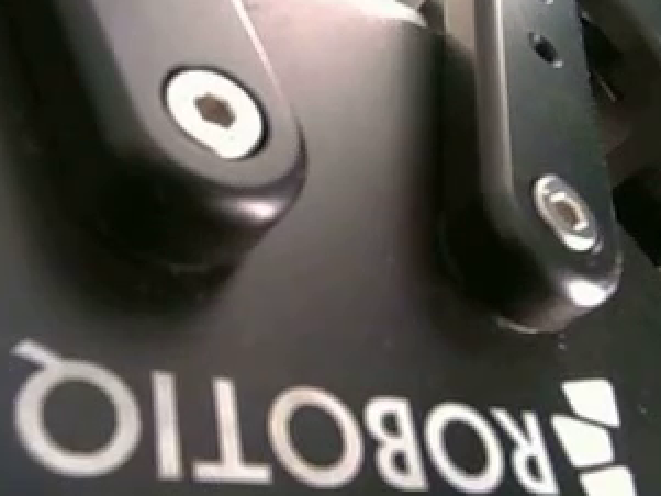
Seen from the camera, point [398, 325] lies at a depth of eighty-one millimetres.
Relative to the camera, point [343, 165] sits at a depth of eighty-eight millimetres.
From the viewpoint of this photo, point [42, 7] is seventy-three millimetres away.
